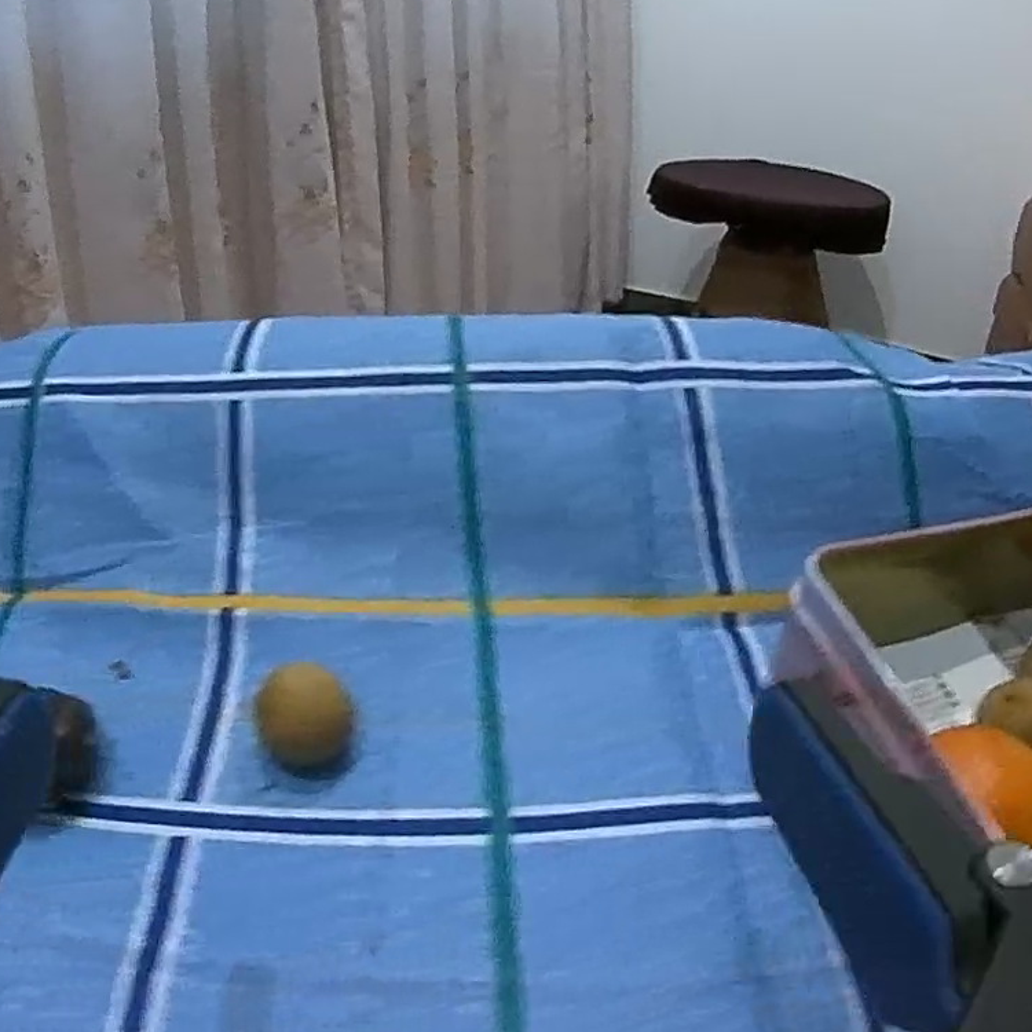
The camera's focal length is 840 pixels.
What would you say the width of the small tan-green round fruit at (303, 713) is? -> The small tan-green round fruit at (303, 713) is roughly 2.5 cm across.
Who's closer to the camera, the dark round stool or the small tan-green round fruit at (303, 713)? -> When the dark round stool and the small tan-green round fruit at (303, 713) are compared by distance to the camera, the closer is the small tan-green round fruit.
